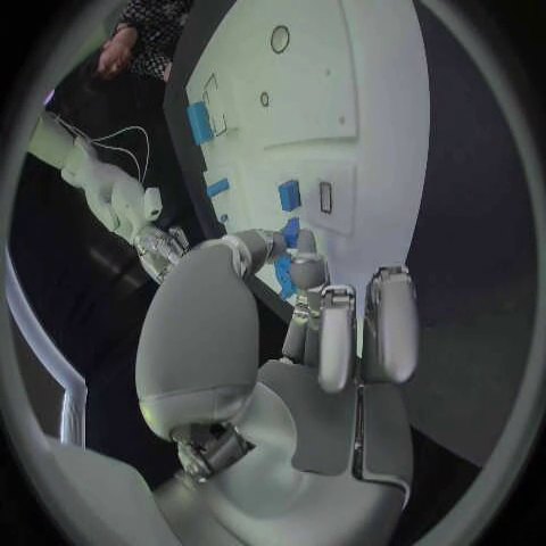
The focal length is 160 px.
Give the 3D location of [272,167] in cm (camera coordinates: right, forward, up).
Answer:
(-0.3, 16.7, 9.9)

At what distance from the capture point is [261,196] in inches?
8.29

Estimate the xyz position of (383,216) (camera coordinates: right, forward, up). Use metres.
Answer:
(0.088, 0.105, 0.037)

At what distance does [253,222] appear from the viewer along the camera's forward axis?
264 mm

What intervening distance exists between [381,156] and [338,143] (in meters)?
0.036

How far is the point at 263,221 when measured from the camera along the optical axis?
240 mm

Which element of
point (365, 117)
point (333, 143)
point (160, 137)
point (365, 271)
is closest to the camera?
point (365, 117)

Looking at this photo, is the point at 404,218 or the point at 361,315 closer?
the point at 404,218

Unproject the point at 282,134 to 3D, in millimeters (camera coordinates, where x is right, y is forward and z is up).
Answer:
(7, 129, 108)

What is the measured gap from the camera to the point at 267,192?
195mm

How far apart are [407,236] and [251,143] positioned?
0.616 feet

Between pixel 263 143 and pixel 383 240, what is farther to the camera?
pixel 263 143

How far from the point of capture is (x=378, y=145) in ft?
0.269

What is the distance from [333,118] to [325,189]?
0.166 feet

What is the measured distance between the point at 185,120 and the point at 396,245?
480 mm

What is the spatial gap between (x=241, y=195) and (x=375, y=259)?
0.212m

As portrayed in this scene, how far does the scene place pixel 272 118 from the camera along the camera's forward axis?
126 millimetres

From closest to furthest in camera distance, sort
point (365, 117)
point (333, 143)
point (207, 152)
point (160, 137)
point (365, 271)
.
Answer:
point (365, 117) → point (333, 143) → point (365, 271) → point (207, 152) → point (160, 137)

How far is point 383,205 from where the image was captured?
0.330ft

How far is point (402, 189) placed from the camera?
0.084m

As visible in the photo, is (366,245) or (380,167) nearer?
(380,167)

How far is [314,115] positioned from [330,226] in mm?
83

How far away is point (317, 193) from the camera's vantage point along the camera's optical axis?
13.8 centimetres
